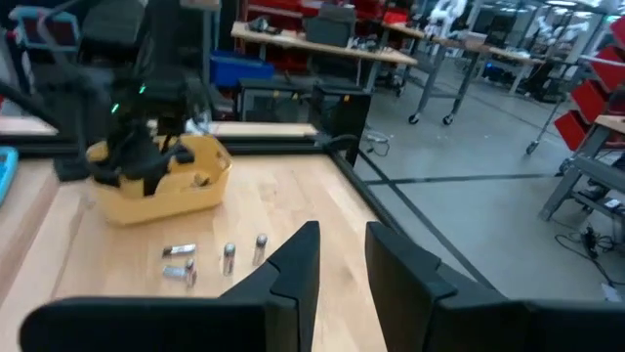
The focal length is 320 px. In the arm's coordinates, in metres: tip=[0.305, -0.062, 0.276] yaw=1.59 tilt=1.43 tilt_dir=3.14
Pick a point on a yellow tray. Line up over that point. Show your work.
Yellow tray: at (179, 197)
Where the gripper would land: below the image
Gap right in the image ≈ -0.194 m
Gap up in the image ≈ 0.332 m
Image right, in the arm's axes = (cos(yaw), sin(yaw)) = (cos(1.59), sin(1.59)) = (-0.019, 1.000)
Image up, in the arm's axes = (-sin(yaw), cos(yaw)) = (-1.000, -0.019)
Move = gap right × image right + gap up × image up = -0.194 × (-0.019, 1.000) + 0.332 × (-1.000, -0.019) = (-0.328, -0.200) m
New position = tip + move = (0.305, -0.062) + (-0.328, -0.200) = (-0.023, -0.262) m
Length of the move = √((-0.328)² + (-0.200)²) = 0.384 m
Lined up to begin with (within 0.02 m)? 0.384 ≥ 0.02, so no
